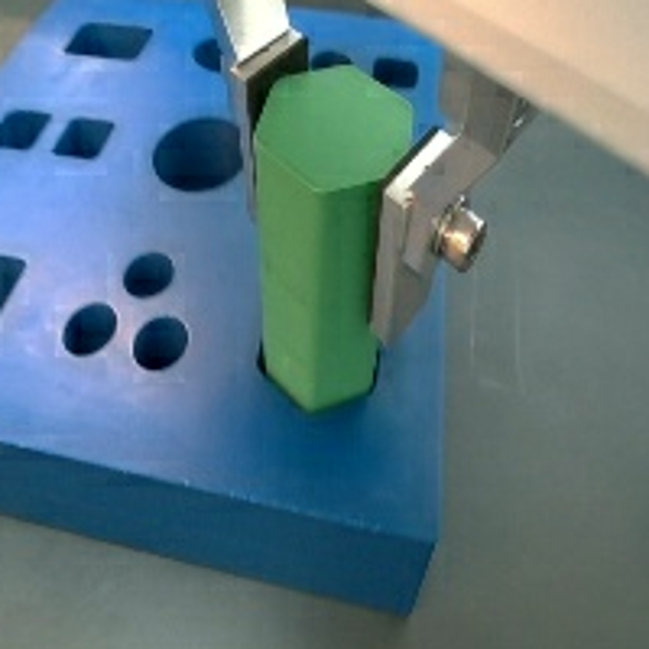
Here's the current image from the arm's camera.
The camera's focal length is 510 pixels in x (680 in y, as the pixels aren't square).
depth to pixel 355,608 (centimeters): 18
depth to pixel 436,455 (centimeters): 15
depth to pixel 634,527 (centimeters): 20
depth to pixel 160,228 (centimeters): 20
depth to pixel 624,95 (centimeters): 7
